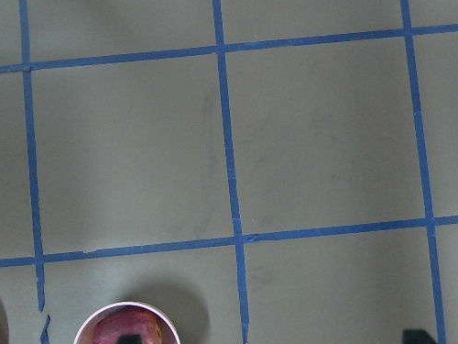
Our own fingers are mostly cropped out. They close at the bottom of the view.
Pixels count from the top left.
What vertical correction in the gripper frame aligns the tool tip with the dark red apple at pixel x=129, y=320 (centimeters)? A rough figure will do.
down 12 cm

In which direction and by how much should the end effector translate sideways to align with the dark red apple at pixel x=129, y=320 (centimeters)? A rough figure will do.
left 14 cm

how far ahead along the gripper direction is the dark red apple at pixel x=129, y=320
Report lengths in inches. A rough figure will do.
approximately 12 in

